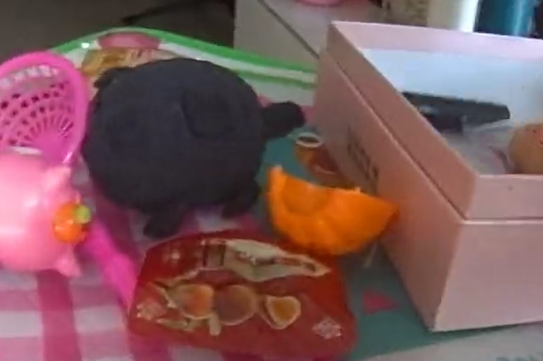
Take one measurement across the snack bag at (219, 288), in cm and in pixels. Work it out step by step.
Actual size ≈ 7.7 cm
Edge pixels: (140, 272), (353, 316)
Size in pixels = √((353 - 140)² + (316 - 272)²) = 217 px
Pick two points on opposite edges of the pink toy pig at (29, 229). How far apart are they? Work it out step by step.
Actual size ≈ 4.3 cm
Edge pixels: (22, 270), (43, 158)
Size in pixels = √((43 - 22)² + (270 - 158)²) = 114 px
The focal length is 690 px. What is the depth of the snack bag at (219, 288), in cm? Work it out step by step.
Depth = focal length × actual size / size in pixels = 690 × 7.7 / 217 = 24.5 cm
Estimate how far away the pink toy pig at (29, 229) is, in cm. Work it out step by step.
Depth = focal length × actual size / size in pixels = 690 × 4.3 / 114 = 26.0 cm
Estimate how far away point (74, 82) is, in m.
0.297
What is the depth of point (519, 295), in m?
0.253
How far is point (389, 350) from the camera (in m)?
0.248
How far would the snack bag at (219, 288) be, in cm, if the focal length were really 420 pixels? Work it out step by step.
Depth = focal length × actual size / size in pixels = 420 × 7.7 / 217 = 14.9 cm
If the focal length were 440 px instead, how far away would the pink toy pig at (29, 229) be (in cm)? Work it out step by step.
Depth = focal length × actual size / size in pixels = 440 × 4.3 / 114 = 16.6 cm
